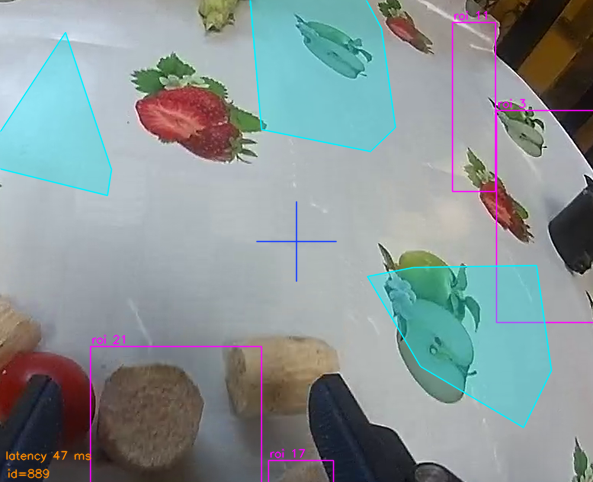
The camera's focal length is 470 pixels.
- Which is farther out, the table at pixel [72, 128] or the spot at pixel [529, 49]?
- The spot at pixel [529, 49] is deeper.
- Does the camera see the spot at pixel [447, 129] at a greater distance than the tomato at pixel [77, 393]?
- yes
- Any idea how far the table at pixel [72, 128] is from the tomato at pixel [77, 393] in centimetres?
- Looks like 14 cm.
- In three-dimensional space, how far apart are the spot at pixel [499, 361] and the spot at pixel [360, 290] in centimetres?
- Straight line: 11 cm.
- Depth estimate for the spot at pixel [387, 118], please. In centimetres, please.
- About 36 cm from the camera.
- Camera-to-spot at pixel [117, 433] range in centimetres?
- 12 cm from the camera.
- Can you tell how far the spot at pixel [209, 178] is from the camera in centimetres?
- It's roughly 23 cm from the lens.
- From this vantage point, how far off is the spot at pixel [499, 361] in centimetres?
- Somewhere near 26 cm.
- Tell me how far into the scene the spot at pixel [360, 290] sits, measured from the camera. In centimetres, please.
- 23 cm, roughly.
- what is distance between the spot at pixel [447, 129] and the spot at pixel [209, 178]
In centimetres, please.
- Close to 26 cm.
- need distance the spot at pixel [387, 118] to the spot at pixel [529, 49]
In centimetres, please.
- Best guess: 120 cm.
